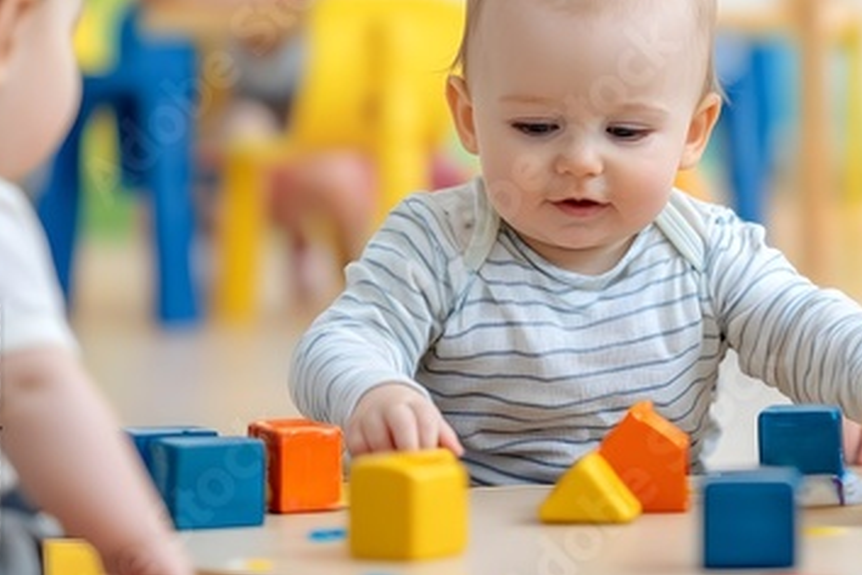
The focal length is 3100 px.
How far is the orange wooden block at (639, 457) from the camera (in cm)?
135.5
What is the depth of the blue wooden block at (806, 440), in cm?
138.3
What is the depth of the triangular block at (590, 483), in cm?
132.8
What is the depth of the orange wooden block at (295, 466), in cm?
138.0
